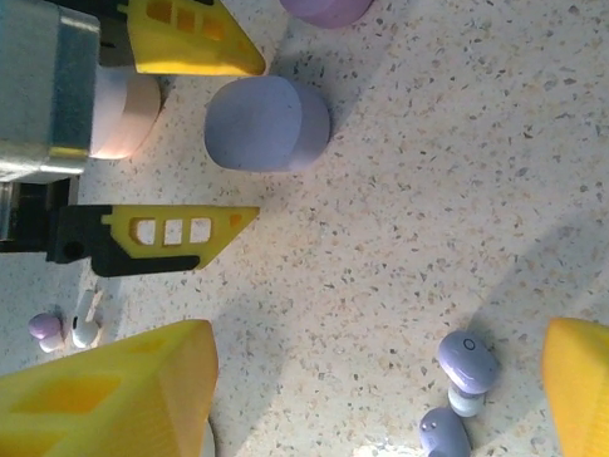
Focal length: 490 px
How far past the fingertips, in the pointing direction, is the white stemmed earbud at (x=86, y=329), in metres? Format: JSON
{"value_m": 0.148}
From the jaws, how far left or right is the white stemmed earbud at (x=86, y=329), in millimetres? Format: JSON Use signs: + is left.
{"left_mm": 173}
